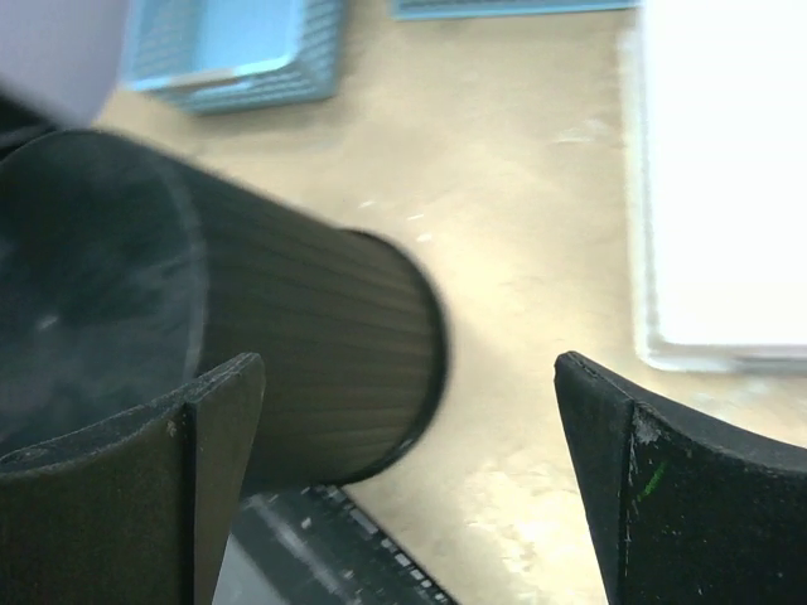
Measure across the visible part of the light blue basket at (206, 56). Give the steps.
Real size: about 23.4 cm
Edges: (124, 56), (338, 56)
Apparent size = 338 - 124 = 214 px
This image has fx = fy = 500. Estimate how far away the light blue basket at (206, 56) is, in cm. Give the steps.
Depth = focal length * real size / apparent size = 500 * 23.4 / 214 = 54.7 cm
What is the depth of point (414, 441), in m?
0.425
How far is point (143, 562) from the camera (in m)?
0.084
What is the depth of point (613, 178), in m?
0.407
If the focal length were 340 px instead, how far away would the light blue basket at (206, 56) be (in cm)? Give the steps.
Depth = focal length * real size / apparent size = 340 * 23.4 / 214 = 37.2 cm
